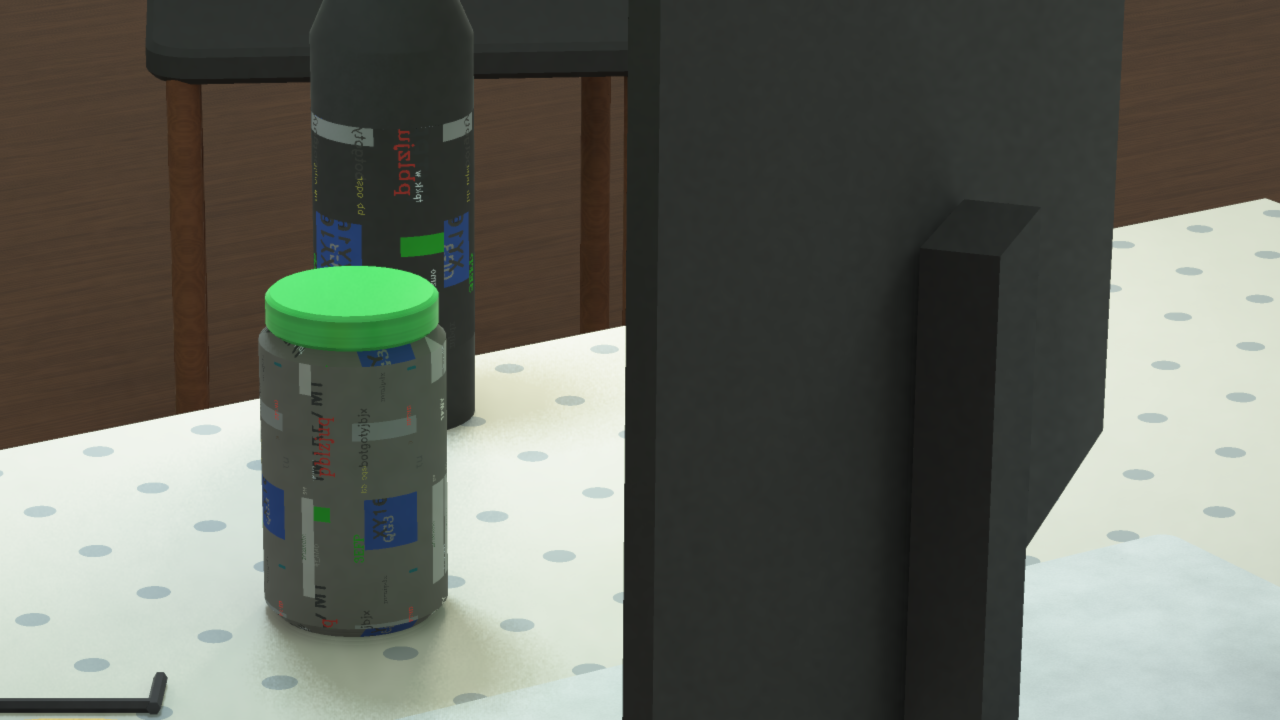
Operator: Can you tell how far the jar seen at <353, 450> is from the camera? A rough figure will do. Spell it out.
Robot: One hundred sixty centimetres
Operator: how far the jar seen at <353, 450> from the spot at pixel <1068, 441>
A rough figure will do. Spell it out.
Robot: Thirty-one centimetres
Operator: how far away is the spot at pixel <1068, 441> from the camera in this shot
A rough figure will do. Spell it out.
Robot: One hundred forty-seven centimetres
Operator: Guess how far the spot at pixel <13, 344> is from the lens. A rough figure will do. Spell it out.
Robot: Three hundred ninety-six centimetres
